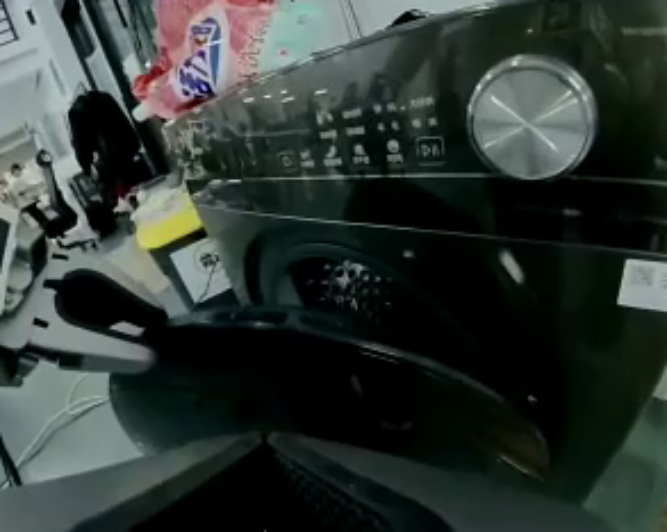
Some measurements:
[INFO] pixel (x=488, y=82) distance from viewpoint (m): 0.167
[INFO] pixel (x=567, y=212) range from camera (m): 0.184
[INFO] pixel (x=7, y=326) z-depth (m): 0.158
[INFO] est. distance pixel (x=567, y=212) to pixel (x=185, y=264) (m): 1.086
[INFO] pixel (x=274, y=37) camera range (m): 0.377
